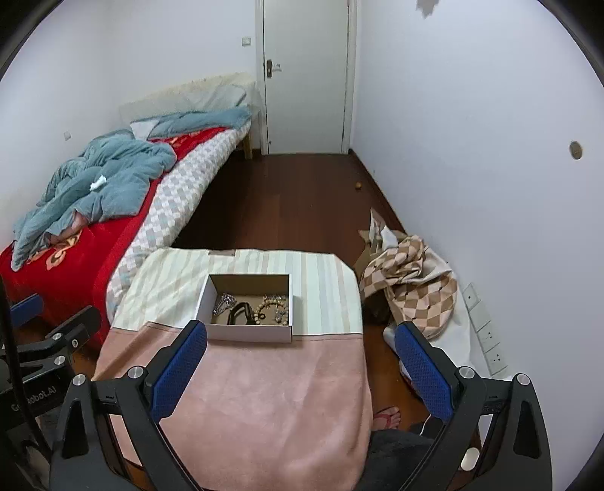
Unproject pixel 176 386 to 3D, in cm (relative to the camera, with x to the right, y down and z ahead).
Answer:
(-5.0, 5.2, 7.3)

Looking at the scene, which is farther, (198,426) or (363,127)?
(363,127)

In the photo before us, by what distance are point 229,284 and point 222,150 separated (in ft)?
3.61

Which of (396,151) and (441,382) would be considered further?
(396,151)

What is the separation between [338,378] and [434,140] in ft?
3.46

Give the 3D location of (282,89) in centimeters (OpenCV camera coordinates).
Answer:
(-17.4, -162.4, 183.8)

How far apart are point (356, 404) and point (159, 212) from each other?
0.84 meters

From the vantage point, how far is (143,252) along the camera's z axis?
59.9 cm

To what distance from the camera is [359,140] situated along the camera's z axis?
202.6cm

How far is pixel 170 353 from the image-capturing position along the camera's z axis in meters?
0.08

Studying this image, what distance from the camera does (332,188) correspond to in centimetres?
179.7

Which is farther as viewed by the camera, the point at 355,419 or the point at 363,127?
the point at 363,127

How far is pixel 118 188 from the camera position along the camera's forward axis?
680mm

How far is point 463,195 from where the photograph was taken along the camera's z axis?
725mm

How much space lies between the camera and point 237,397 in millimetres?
352

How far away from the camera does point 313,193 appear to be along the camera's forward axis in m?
1.72

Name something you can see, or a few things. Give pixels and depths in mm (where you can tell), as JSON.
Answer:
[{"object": "black wristband", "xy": [237, 312], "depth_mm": 482}, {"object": "wooden bead bracelet", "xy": [269, 310]}, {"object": "small open cardboard box", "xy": [249, 334], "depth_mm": 407}]

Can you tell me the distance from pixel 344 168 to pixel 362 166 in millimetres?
175
